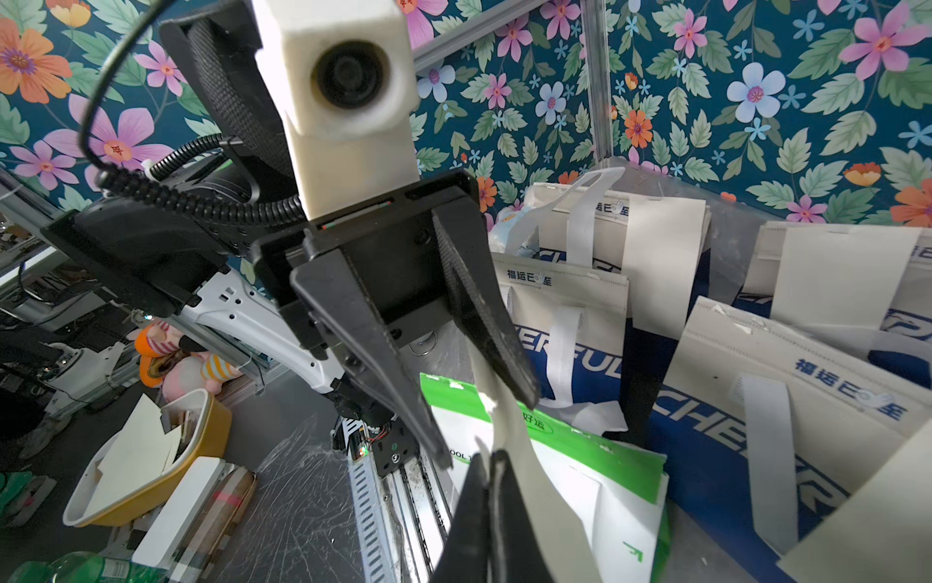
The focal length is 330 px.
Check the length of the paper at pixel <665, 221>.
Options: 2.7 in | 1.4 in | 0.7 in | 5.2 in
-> 5.2 in
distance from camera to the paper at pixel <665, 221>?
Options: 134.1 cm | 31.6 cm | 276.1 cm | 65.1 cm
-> 31.6 cm
